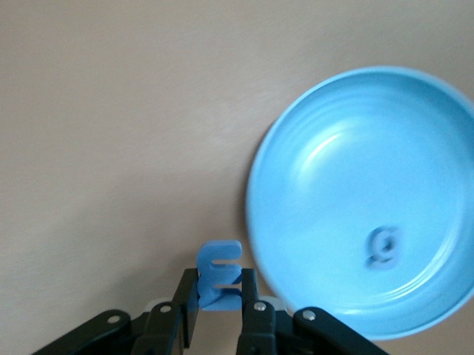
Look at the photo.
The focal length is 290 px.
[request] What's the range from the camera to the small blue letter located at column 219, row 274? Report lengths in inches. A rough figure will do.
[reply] I'd estimate 6 in.
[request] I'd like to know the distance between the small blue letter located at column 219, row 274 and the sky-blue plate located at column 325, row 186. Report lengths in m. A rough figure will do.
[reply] Looks like 0.12 m.
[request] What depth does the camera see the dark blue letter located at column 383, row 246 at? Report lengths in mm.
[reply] The depth is 224 mm.
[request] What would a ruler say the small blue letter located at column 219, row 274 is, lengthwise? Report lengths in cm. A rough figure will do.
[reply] Around 4 cm, longest side.
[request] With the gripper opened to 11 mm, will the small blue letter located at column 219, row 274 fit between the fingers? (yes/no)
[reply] no
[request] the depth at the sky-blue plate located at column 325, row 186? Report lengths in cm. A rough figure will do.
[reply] I'd say 22 cm.
